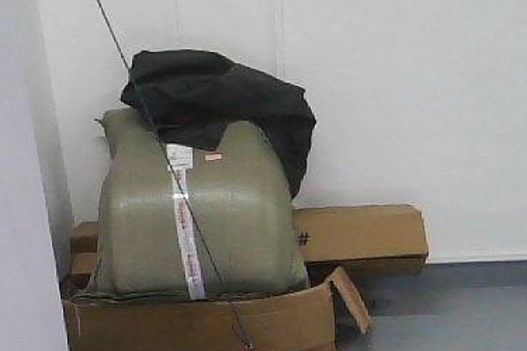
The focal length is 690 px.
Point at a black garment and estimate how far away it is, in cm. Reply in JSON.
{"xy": [193, 90], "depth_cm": 209.9}
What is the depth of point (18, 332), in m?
1.404
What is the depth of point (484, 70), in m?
2.382
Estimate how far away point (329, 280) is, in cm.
211.5
